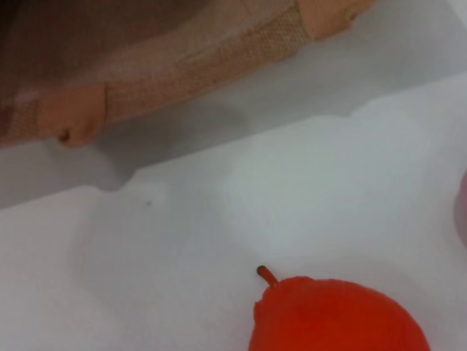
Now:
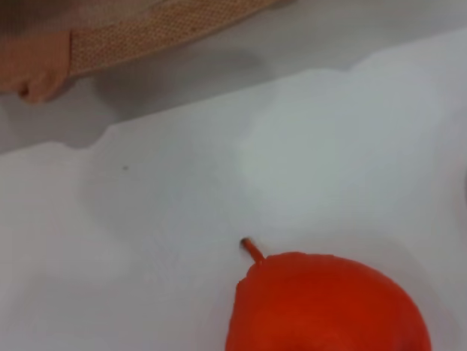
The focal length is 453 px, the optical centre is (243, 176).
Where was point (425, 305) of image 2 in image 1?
[427, 323]
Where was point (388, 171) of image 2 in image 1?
[387, 204]
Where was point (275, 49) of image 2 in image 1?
[282, 98]
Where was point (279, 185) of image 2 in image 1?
[290, 218]
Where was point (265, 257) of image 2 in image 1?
[279, 281]
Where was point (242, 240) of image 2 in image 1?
[258, 268]
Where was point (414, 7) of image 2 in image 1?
[403, 60]
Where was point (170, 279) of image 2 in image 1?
[195, 306]
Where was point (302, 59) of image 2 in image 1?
[306, 107]
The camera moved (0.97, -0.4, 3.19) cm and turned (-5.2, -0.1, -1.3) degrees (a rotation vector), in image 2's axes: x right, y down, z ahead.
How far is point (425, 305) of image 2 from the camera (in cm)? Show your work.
Same point in image 1: (427, 323)
Lens distortion: small
Corrected for the turn = (427, 323) rotated by (5.2, 0.1, 1.3) degrees = (420, 283)
Shift in y = 283 - 305 = -22 px
Pixels from centre = 283 - 176 = 107 px
Depth = (focal length * move down - pixels from centre * move ahead) / shift = (453 * (-0.4) - 107 * 3.19) / (-22) = (-181.2 - 341.33) / (-22) = -522.53 / (-22) = 23.8 cm
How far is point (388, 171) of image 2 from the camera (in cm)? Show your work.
Same point in image 1: (387, 204)
Lens distortion: small
Corrected for the turn = (387, 204) rotated by (5.2, 0.1, 1.3) degrees = (387, 166)
Shift in y = 166 - 171 = -5 px, too small to triangulate
Depth ~ 26.1 cm
